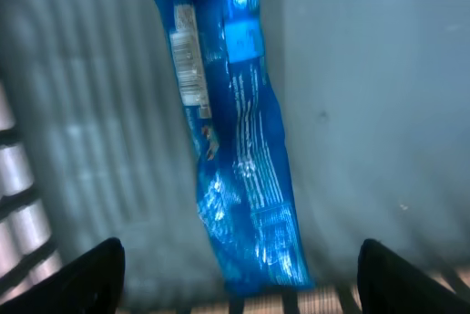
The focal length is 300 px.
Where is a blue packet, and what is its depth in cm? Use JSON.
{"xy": [241, 159], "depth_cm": 16.9}
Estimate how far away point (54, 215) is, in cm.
18.6
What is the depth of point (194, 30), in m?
0.147
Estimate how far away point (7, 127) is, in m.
0.162
